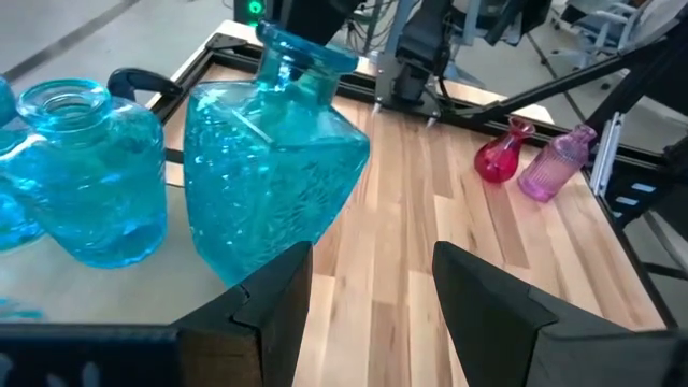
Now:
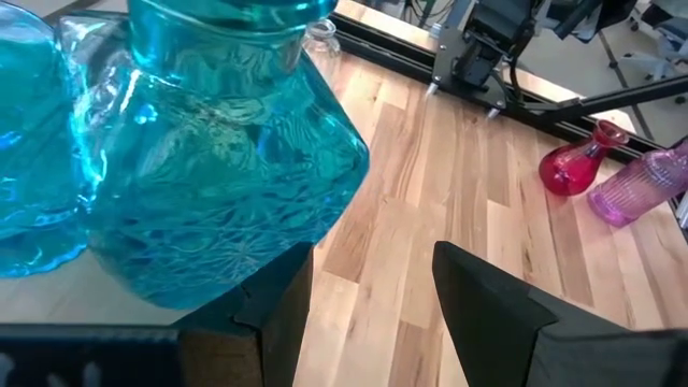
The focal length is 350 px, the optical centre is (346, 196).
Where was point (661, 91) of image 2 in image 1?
[558, 88]
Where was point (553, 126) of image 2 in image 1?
[482, 126]
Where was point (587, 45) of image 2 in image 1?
[516, 48]
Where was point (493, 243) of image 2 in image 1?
[443, 229]
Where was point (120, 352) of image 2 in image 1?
on the gripper
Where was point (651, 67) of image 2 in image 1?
[576, 60]
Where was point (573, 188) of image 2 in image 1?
[504, 175]
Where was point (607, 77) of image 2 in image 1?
[539, 74]
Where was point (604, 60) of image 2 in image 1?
[536, 58]
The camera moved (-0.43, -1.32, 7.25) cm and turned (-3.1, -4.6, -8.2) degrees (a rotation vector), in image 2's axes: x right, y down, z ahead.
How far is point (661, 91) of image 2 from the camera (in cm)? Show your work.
In image 1: (558, 88)
Lens distortion: small
Corrected for the turn = (558, 88) rotated by (3.1, 4.6, 8.2) degrees = (618, 96)
Disparity in x = 618 - 661 = -43 px
Pixels from centre = 618 - 346 = 272 px
Depth = (focal length * move right - pixels from centre * move ahead) / disparity = (350 * (-0.43) - 272 * 7.25) / (-43) = (-150.5 - 1972) / (-43) = -2122.5 / (-43) = 49.4 cm
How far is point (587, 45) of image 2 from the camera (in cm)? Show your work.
In image 1: (516, 48)
Lens distortion: small
Corrected for the turn = (516, 48) rotated by (3.1, 4.6, 8.2) degrees = (579, 48)
Disparity in x = 579 - 587 = -8 px, too small to triangulate
Depth by eye ~ 328.7 cm
